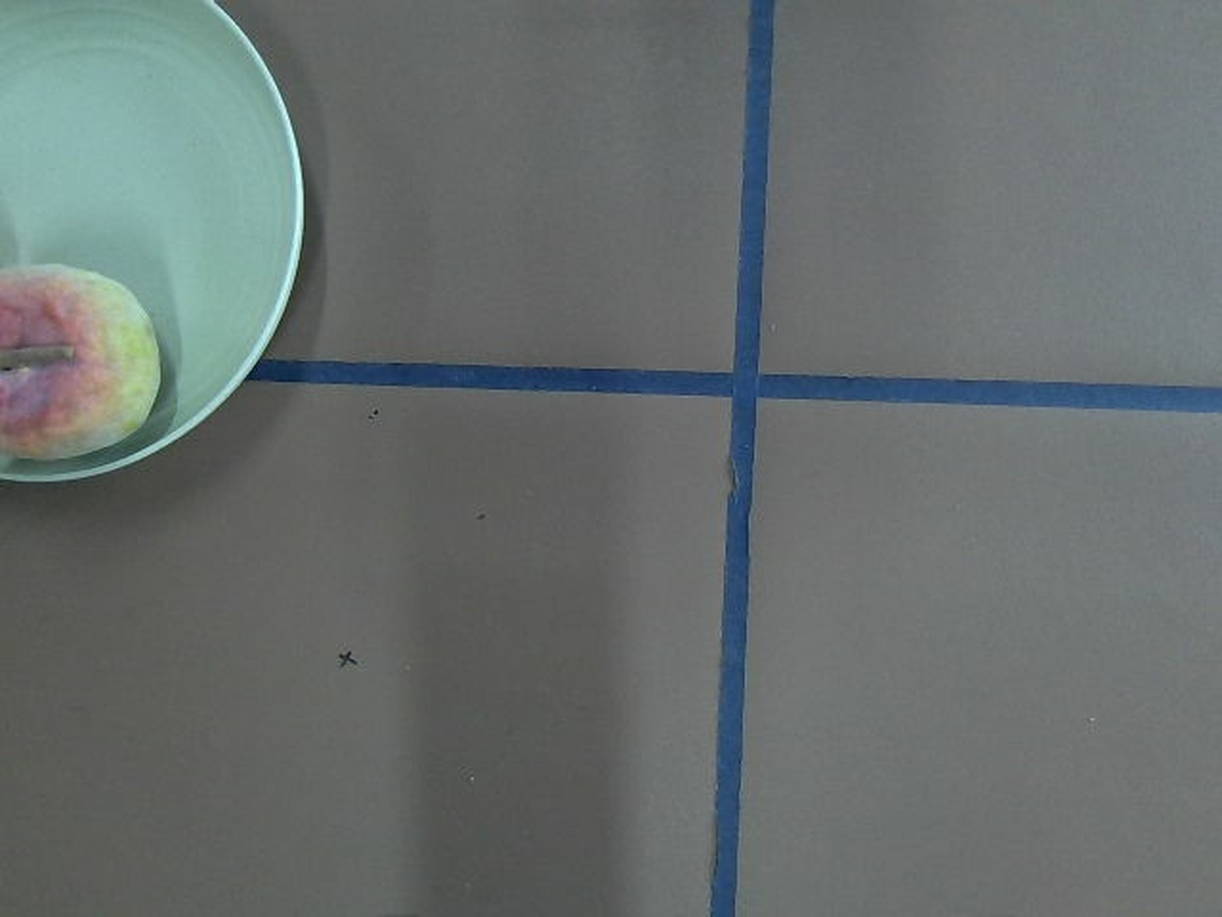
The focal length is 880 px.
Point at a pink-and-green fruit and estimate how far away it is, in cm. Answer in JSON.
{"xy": [79, 342], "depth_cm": 32.9}
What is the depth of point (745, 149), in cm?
37.2
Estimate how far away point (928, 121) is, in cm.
36.6
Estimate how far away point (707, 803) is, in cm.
36.9
